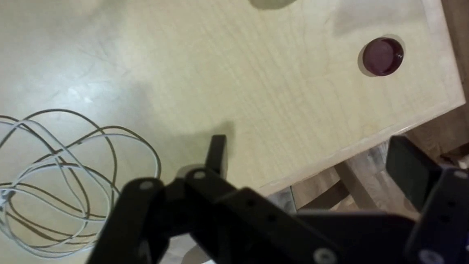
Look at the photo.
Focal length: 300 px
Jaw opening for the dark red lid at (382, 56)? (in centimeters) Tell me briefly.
About 4.4 centimeters.

